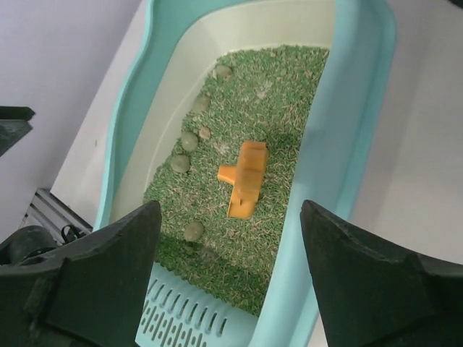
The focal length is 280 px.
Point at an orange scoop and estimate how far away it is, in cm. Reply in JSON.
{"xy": [244, 176], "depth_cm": 29.5}
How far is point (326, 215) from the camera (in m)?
0.12
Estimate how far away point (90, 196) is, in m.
0.60
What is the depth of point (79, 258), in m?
0.07
